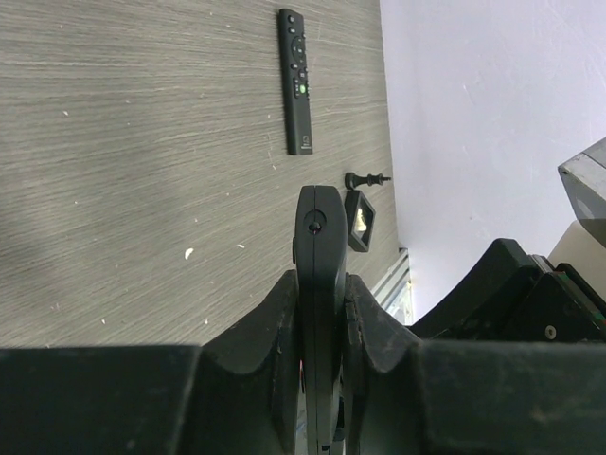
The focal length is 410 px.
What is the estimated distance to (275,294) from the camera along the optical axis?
11.7cm

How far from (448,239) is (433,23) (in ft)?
1.27

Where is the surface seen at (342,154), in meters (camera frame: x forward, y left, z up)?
(0.572, -0.056, 0.103)

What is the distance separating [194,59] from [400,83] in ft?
1.62

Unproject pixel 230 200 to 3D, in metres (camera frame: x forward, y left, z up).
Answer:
(0.376, 0.065, 0.024)

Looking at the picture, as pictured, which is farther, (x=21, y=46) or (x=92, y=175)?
(x=92, y=175)

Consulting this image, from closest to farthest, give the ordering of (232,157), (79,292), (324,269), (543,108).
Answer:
(324,269), (79,292), (232,157), (543,108)

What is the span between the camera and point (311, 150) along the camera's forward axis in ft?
1.56

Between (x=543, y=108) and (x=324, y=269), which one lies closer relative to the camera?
(x=324, y=269)

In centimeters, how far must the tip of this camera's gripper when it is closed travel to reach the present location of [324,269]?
4.5

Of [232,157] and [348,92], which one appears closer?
[232,157]

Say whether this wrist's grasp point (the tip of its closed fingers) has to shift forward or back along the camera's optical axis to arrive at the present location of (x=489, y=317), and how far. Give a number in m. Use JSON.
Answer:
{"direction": "forward", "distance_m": 0.036}

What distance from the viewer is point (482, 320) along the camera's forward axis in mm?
185

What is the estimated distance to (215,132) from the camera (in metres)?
0.36

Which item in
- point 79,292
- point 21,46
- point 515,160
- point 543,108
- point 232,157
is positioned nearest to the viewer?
point 21,46

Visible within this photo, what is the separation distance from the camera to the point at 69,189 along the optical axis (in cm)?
25.2

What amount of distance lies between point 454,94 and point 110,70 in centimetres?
59.2

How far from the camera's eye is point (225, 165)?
370mm

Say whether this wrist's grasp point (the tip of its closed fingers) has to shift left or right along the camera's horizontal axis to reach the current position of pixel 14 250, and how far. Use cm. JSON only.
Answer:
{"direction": "left", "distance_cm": 16.1}

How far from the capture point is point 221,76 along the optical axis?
0.36 meters

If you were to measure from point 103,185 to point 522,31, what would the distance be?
0.66 metres

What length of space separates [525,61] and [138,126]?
0.61 metres

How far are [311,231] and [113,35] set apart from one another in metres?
0.24

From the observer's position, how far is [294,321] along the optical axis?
0.10m

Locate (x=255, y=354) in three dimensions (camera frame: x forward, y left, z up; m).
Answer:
(0.074, 0.009, -0.023)

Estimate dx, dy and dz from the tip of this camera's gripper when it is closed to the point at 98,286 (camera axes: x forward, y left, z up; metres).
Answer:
(0.120, 0.136, -0.019)

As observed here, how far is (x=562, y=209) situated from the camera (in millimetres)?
669
